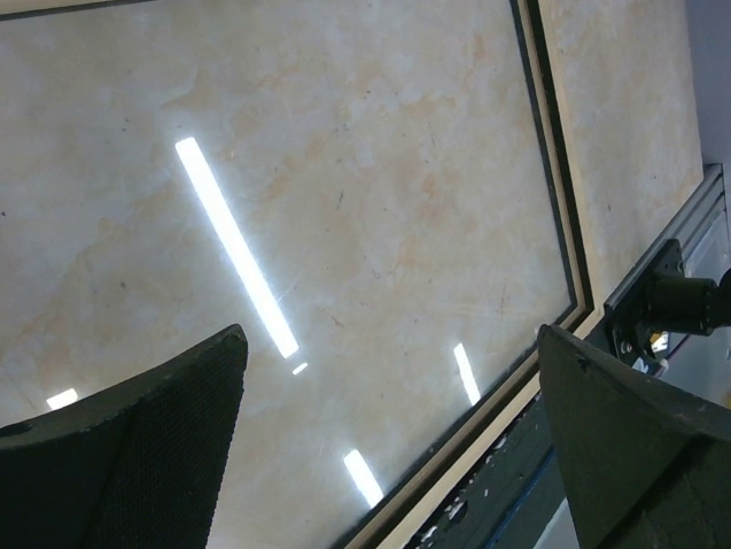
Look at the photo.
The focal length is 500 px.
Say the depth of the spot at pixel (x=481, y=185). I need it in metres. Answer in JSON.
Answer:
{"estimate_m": 0.360}
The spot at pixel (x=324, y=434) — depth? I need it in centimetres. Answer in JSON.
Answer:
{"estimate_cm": 28.6}
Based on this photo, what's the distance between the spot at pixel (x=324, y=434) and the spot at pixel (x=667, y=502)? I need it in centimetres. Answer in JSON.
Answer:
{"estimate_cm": 22.8}
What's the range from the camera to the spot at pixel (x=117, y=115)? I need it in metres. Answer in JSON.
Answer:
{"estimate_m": 0.209}
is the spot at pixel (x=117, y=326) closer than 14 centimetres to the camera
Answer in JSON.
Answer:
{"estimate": false}
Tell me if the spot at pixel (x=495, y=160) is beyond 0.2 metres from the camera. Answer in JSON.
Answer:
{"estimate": true}
